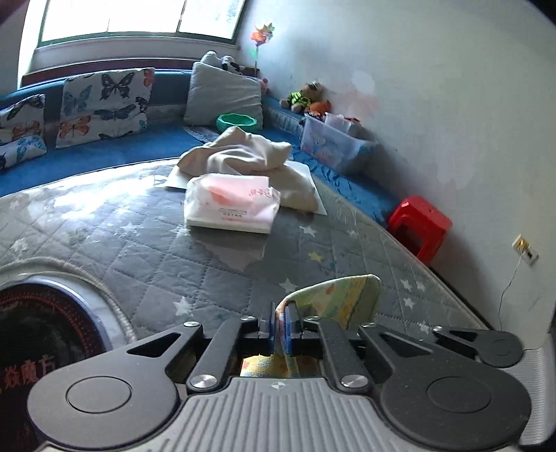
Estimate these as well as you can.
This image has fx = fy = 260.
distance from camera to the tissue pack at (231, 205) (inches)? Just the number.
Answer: 13
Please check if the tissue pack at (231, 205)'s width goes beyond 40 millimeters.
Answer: Yep
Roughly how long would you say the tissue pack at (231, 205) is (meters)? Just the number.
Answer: 0.13
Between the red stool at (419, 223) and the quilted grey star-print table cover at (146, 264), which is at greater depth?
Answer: red stool
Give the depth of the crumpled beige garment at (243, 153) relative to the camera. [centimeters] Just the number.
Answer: 45
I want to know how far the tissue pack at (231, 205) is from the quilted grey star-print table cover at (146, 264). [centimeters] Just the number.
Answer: 13
